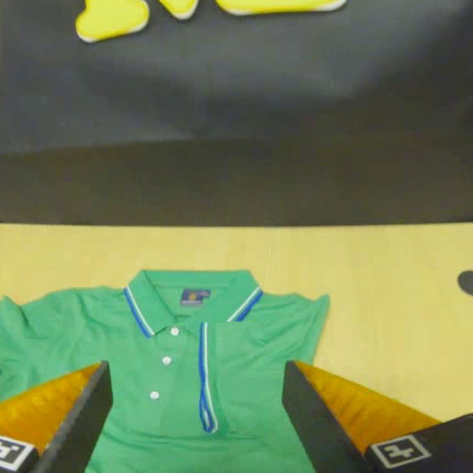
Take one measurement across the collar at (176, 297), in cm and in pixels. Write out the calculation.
Real size ~ 16.0 cm
Edge pixels: (130, 306), (257, 284)
Size in pixels = sqrt((257 - 130)**2 + (306 - 284)**2) = 129 px
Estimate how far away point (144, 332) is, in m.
0.37
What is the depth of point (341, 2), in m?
0.29
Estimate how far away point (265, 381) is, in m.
0.30
